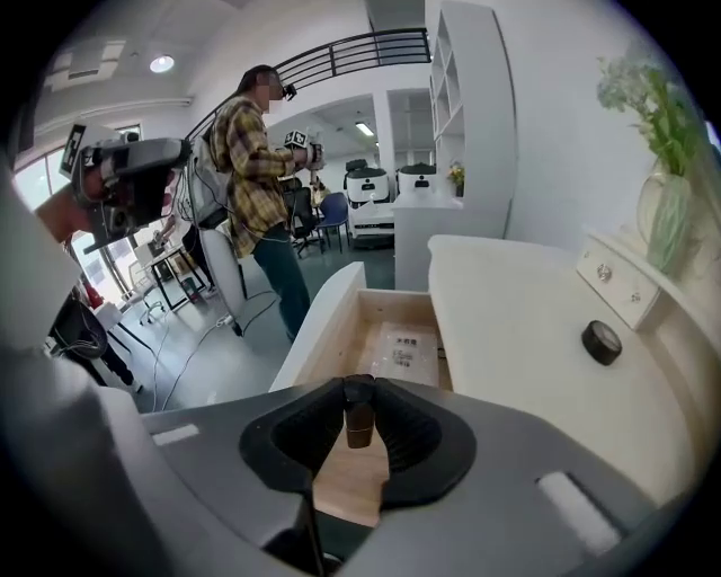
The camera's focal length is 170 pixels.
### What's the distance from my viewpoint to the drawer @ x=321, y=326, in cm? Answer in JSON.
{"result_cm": 22.7}

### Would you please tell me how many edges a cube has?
A cube has twelve edges.

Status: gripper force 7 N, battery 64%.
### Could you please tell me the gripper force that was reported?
7 N

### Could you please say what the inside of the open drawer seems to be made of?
It seems to be made of light-coloured wood.

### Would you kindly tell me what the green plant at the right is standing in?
The plant is standing in a pale green vase.

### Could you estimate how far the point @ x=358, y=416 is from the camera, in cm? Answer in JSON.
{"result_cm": 9.4}

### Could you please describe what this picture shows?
A wide-angle view from a robot's gripper shows an open drawer in a cream-coloured piece of furniture, with a person in a plaid shirt standing in a bright workspace behind it.

